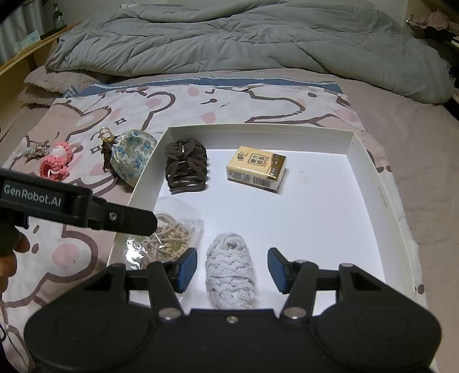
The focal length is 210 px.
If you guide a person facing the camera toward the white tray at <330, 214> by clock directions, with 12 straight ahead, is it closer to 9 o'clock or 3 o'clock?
9 o'clock.
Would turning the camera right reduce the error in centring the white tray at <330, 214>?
Yes.
